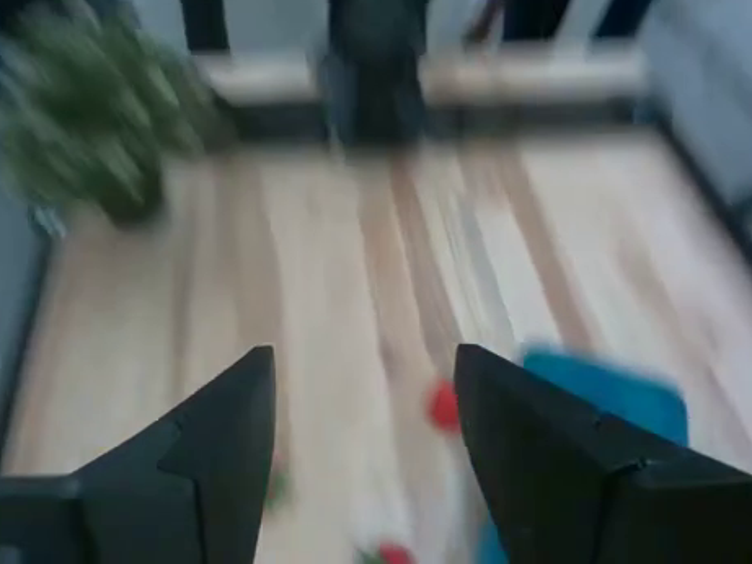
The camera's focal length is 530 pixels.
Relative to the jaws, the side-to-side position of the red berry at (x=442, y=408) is 0.098 m right.
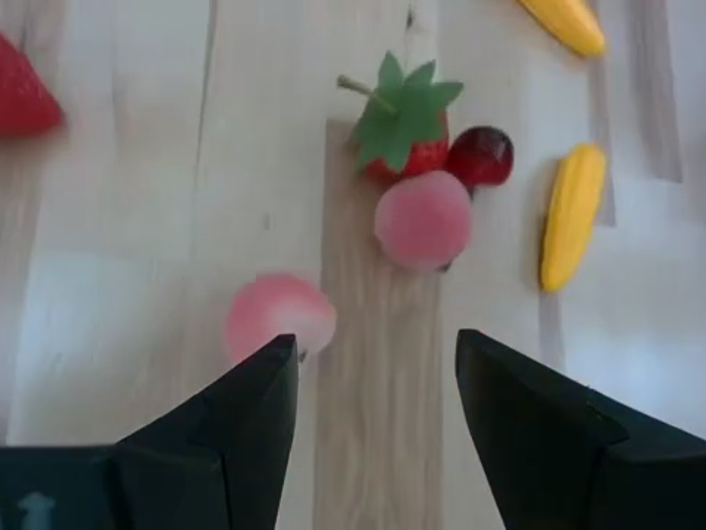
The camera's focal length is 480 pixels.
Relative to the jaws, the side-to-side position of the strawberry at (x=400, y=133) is 0.011 m right.
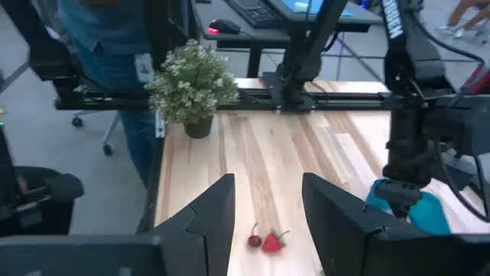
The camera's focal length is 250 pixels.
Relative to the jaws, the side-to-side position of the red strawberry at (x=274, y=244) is 0.038 m right.
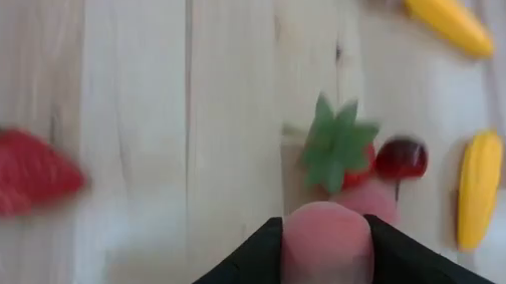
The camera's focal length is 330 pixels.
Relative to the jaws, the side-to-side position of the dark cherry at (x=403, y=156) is 0.041 m right.
